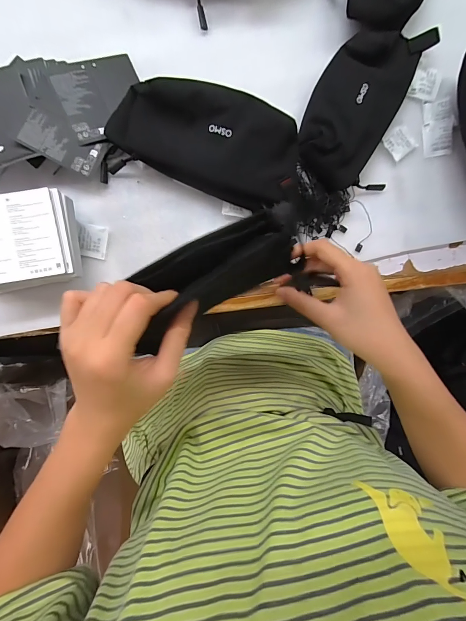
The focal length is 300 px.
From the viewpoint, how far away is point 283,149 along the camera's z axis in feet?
1.060

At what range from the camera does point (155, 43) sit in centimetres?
37.9

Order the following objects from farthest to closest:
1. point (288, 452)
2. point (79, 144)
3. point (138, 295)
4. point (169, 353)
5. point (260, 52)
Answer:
point (260, 52) > point (79, 144) > point (288, 452) > point (169, 353) > point (138, 295)

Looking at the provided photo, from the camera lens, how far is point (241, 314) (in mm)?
507

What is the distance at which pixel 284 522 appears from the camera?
212 millimetres

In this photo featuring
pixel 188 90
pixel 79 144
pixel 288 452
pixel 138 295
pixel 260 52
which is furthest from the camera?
pixel 260 52

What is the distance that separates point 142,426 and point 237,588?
24.3 centimetres

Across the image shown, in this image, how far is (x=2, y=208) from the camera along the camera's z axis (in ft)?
1.042

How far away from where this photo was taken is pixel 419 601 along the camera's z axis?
0.164 metres

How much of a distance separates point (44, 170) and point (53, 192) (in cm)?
7.7

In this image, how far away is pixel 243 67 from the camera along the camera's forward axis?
0.386 meters

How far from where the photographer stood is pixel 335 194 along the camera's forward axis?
1.245ft

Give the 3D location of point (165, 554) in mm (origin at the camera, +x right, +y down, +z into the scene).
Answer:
(-47, 169, 209)

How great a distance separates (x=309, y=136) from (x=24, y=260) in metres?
0.349

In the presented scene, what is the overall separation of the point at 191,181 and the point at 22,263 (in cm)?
20.7

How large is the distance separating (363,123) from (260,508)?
41.2cm

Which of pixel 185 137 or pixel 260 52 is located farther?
pixel 260 52

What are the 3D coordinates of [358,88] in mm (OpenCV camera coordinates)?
(146, -258, 351)

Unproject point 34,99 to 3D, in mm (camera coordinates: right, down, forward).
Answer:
(-223, -237, 339)

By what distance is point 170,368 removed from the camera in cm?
22.2

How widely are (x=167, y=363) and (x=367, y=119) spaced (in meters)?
0.362

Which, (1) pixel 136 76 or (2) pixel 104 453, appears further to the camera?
(1) pixel 136 76

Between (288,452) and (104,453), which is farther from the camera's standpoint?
(288,452)
